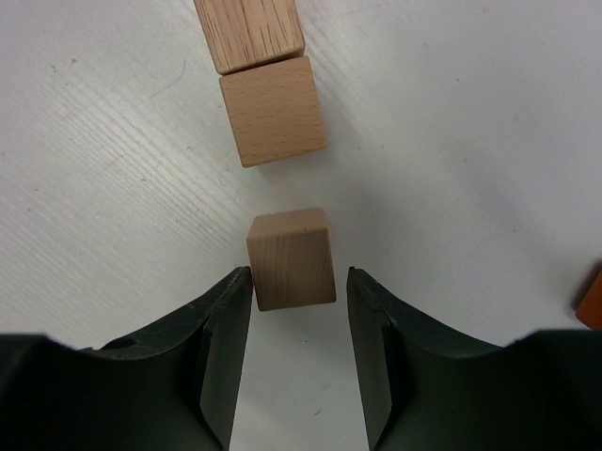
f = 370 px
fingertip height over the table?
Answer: The tips are 1.7cm up.
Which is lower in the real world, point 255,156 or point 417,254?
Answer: Point 417,254 is lower.
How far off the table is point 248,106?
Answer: It's 2.9cm up.
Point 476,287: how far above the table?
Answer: It's 0.0cm up.
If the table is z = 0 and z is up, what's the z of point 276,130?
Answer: Its height is 2.9cm.
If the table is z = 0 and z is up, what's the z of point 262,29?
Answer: It's 2.9cm up.
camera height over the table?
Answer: The camera is at 15.4cm.
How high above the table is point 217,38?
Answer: Its height is 2.9cm.
